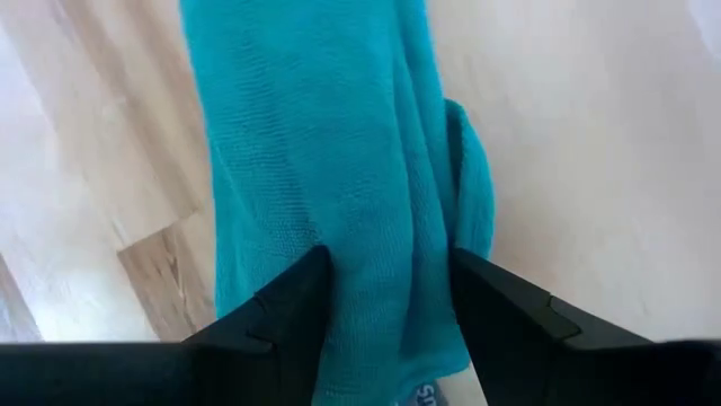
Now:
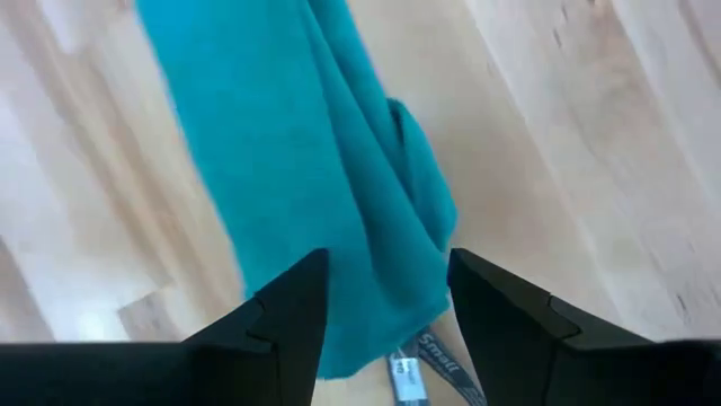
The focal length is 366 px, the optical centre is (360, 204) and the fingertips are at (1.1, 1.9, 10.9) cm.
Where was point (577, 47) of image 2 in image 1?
out of view
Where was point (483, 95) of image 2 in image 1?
out of view
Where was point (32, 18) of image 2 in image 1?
out of view
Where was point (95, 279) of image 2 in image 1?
[90, 210]
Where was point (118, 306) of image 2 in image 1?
[122, 245]
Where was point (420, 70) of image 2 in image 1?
out of view
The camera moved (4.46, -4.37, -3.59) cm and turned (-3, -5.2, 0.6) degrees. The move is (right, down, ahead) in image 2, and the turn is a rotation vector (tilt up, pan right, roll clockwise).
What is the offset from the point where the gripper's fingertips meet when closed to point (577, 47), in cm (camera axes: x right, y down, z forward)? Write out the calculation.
In image 1: out of view, so can't triangulate
Estimated depth ≈ 13.5 cm
Right of the camera = (x − centre x) × depth / focal length = (577 − 360) × 13.5 / 366 = 8.0 cm
Down from the camera = (y − centre y) × depth / focal length = (47 − 204) × 13.5 / 366 = -5.8 cm
Offset = (right, down, depth) − fingertips = (8.0, -5.8, 13.5) − (1.1, 1.9, 10.9) = (6.9, -7.7, 2.6) cm
Between the fingers? no
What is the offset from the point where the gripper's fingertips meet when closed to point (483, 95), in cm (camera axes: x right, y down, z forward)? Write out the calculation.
In image 1: out of view, so can't triangulate
Estimated depth ≈ 14.1 cm
Right of the camera = (x − centre x) × depth / focal length = (483 − 360) × 14.1 / 366 = 4.7 cm
Down from the camera = (y − centre y) × depth / focal length = (95 − 204) × 14.1 / 366 = -4.2 cm
Offset = (right, down, depth) − fingertips = (4.7, -4.2, 14.1) − (1.1, 1.9, 10.9) = (3.6, -6.1, 3.2) cm
Between the fingers? no
